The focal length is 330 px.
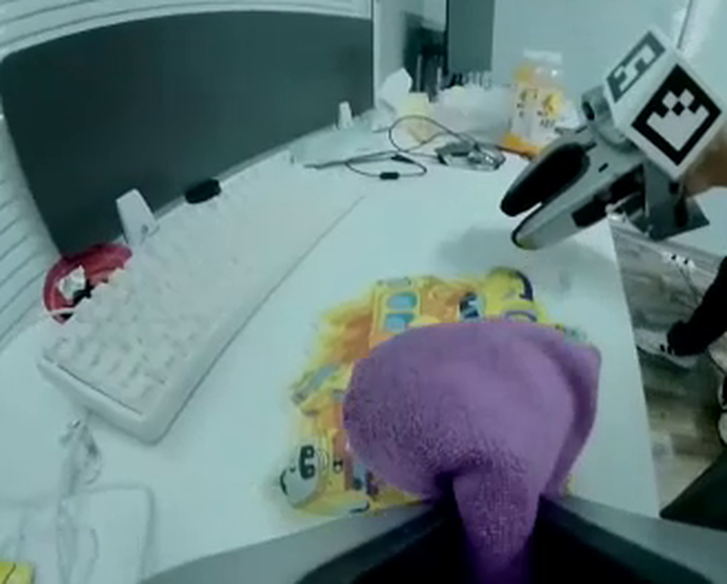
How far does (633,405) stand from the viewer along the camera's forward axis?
160 mm

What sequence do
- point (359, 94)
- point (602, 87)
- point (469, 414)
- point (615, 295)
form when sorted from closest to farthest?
point (469, 414), point (602, 87), point (615, 295), point (359, 94)

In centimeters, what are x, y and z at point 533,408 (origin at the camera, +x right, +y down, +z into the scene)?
(4.9, 3.5, 8.6)

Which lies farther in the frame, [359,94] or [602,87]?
[359,94]

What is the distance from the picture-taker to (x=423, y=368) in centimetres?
9.9

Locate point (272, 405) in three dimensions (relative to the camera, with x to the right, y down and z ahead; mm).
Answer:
(-60, 70, 215)

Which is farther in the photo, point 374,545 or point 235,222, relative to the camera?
point 235,222

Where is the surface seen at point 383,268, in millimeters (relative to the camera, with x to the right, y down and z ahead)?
(18, -22, 317)

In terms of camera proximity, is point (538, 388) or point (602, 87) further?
point (602, 87)

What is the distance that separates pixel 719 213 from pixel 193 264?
2.471 m

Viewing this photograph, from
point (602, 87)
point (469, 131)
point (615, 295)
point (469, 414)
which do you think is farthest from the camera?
point (469, 131)

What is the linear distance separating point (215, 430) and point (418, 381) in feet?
0.551

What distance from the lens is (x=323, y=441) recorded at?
0.189 metres

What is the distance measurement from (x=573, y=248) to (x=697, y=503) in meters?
0.314

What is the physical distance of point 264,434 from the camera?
0.199 metres

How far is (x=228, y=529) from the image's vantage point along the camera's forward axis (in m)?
0.157

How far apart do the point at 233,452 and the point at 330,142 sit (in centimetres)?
58.7

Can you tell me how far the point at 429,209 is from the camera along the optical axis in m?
0.415

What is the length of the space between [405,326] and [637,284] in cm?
176.3

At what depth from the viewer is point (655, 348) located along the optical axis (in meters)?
1.005

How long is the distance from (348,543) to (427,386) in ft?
0.156

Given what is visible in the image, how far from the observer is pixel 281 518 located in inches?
6.21

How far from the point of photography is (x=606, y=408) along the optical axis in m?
0.164
